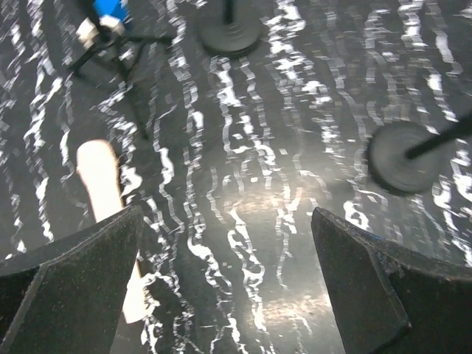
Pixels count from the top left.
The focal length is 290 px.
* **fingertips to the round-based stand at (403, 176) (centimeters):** 34.5
